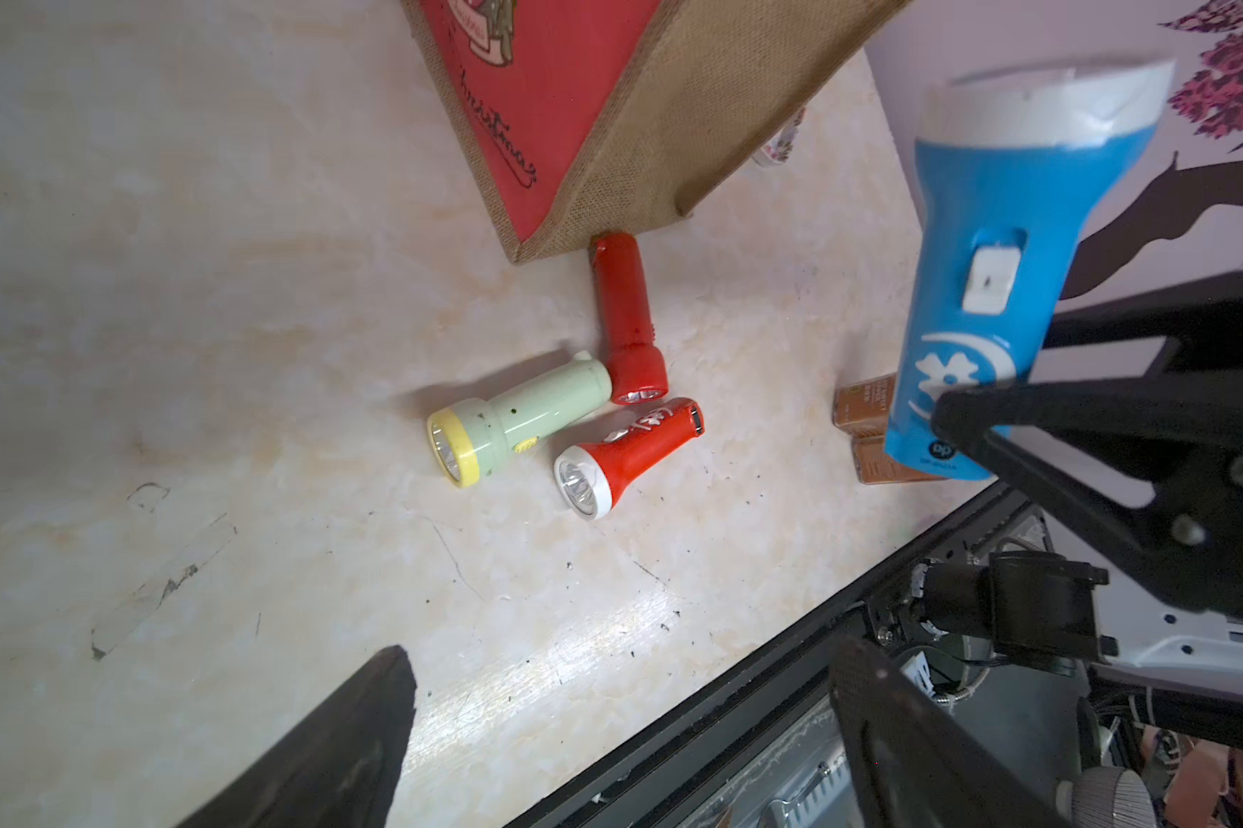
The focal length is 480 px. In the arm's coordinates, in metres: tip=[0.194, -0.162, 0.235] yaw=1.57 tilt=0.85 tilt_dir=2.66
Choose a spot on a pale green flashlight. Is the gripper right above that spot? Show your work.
Pale green flashlight: pixel (479, 432)
Spot straight below the gripper: (445, 587)
Offset right in the image ≈ 0.004 m
Offset up in the image ≈ 0.081 m
Image right, in the arm's axes = (cos(yaw), sin(yaw)) = (cos(1.57), sin(1.57)) = (0.001, 1.000)
Image up, in the arm's axes = (-sin(yaw), cos(yaw)) = (-1.000, 0.001)
Move = offset right × image right + offset up × image up = 0.004 × (0.001, 1.000) + 0.081 × (-1.000, 0.001) = (-0.081, 0.004) m
Goal = tip + move = (0.194, -0.162) + (-0.081, 0.004) = (0.113, -0.158) m
Distance to move = √((-0.081)² + 0.004²) = 0.081 m
Lined up (within 0.02 m)? 0.081 ≥ 0.02, so no
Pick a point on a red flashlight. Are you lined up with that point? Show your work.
Red flashlight: pixel (596, 470)
Spot straight below the gripper: (445, 587)
Offset right in the image ≈ 0.078 m
Offset up in the image ≈ 0.065 m
Image right, in the arm's axes = (cos(yaw), sin(yaw)) = (cos(1.57), sin(1.57)) = (0.001, 1.000)
Image up, in the arm's axes = (-sin(yaw), cos(yaw)) = (-1.000, 0.001)
Move = offset right × image right + offset up × image up = 0.078 × (0.001, 1.000) + 0.065 × (-1.000, 0.001) = (-0.065, 0.078) m
Goal = tip + move = (0.194, -0.162) + (-0.065, 0.078) = (0.129, -0.084) m
Distance to move = √((-0.065)² + 0.078²) = 0.102 m
Lined up (within 0.02 m)? 0.102 ≥ 0.02, so no
